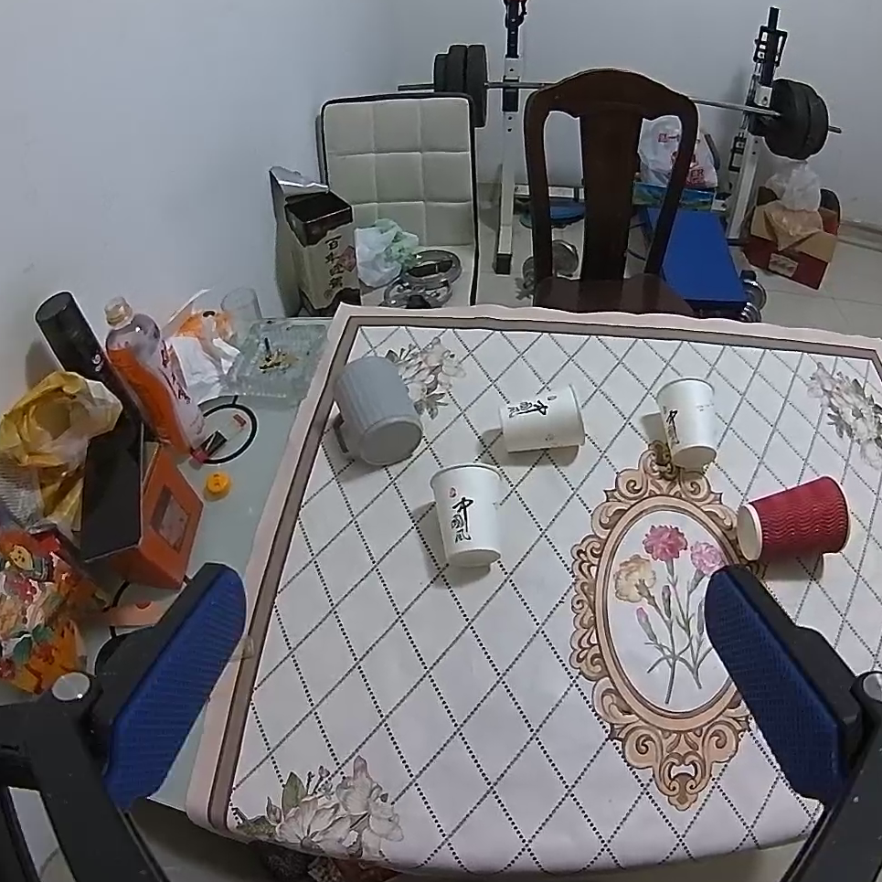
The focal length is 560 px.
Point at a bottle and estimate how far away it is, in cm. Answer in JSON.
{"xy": [139, 355], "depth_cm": 54.1}
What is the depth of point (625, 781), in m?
0.401
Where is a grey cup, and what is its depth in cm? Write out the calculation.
Pixel: (377, 429)
Endpoints: (353, 361), (392, 463)
Size in pixels = √((392 - 353)² + (463 - 361)²) = 109 px
Real size ≈ 12.6 cm
Depth = focal length · real size / size in pixels = 560 · 12.6 / 109 = 64.7 cm
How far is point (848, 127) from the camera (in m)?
1.972
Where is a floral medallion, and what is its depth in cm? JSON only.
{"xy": [667, 701], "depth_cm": 44.9}
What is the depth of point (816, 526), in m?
0.489
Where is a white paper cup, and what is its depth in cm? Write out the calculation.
Pixel: (469, 491)
Endpoints: (466, 464), (466, 566)
Size in pixels = 566 - 464 = 102 px
Real size ≈ 10.0 cm
Depth = focal length · real size / size in pixels = 560 · 10.0 / 102 = 54.9 cm
